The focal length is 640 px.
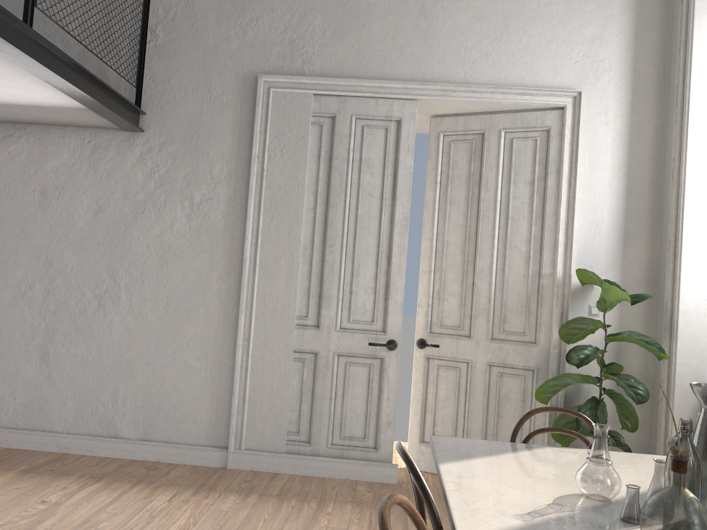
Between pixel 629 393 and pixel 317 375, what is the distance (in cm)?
211

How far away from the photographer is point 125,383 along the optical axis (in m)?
4.78

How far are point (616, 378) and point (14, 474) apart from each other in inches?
155

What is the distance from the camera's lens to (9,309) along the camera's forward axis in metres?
4.86

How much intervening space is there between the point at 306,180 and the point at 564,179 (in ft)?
6.20

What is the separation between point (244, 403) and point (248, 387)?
118 millimetres

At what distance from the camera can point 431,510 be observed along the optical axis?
166 cm

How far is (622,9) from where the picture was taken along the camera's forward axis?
4691mm

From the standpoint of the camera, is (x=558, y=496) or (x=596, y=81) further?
(x=596, y=81)

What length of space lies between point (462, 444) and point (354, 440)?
2.28 m

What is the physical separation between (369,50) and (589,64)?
161 centimetres

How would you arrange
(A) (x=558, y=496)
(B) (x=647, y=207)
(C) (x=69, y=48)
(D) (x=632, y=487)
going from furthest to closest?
(C) (x=69, y=48) > (B) (x=647, y=207) > (A) (x=558, y=496) > (D) (x=632, y=487)

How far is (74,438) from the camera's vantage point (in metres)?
4.75

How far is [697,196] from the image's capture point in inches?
167

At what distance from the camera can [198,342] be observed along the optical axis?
4.76m

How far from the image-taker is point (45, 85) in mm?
3862

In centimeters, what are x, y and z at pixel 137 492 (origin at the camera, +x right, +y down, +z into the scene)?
(-135, 143, 400)

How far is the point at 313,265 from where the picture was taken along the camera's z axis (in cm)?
477

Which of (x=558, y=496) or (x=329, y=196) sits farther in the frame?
(x=329, y=196)

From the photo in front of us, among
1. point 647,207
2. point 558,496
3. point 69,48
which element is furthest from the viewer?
point 69,48

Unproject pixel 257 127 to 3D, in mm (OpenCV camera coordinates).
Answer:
(-715, -1030, 4783)

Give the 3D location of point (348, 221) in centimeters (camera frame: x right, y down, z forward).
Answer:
(-4, -32, 477)

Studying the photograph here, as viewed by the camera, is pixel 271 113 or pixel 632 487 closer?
pixel 632 487
